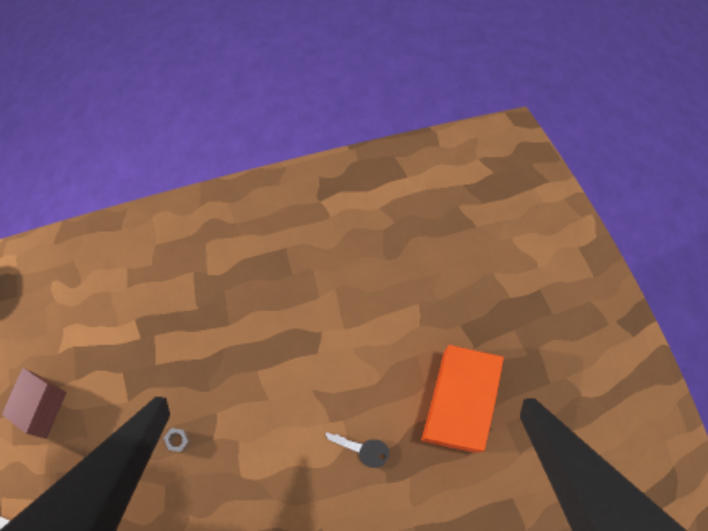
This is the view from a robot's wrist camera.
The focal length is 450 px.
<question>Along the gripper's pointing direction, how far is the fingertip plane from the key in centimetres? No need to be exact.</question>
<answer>approx. 13 centimeters</answer>
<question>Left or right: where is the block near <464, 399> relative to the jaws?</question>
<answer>right</answer>
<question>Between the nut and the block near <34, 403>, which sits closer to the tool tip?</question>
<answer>the nut</answer>
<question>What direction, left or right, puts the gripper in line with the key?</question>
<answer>right</answer>
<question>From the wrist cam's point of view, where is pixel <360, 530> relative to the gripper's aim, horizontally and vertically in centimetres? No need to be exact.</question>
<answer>right by 1 centimeter and down by 19 centimeters</answer>
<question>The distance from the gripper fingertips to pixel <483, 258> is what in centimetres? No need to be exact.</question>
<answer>approx. 27 centimeters</answer>
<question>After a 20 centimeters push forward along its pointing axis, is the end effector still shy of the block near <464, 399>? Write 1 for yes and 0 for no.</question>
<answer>0</answer>
